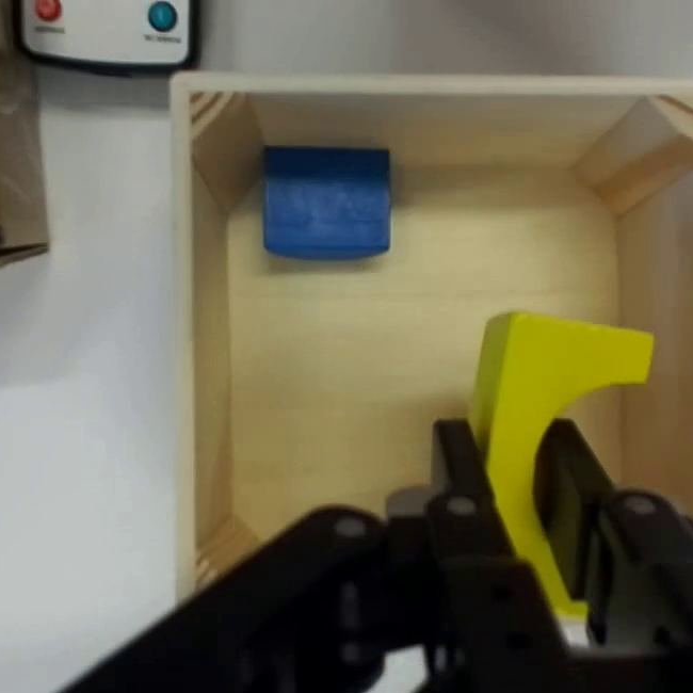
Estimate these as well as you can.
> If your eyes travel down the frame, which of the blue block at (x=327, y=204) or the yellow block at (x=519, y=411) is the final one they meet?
the yellow block
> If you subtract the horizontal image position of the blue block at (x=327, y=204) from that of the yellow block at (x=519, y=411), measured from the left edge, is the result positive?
yes
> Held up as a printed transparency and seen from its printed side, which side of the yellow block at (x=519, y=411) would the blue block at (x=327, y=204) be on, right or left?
left
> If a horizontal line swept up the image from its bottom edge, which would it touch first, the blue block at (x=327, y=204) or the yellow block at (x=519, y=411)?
the yellow block
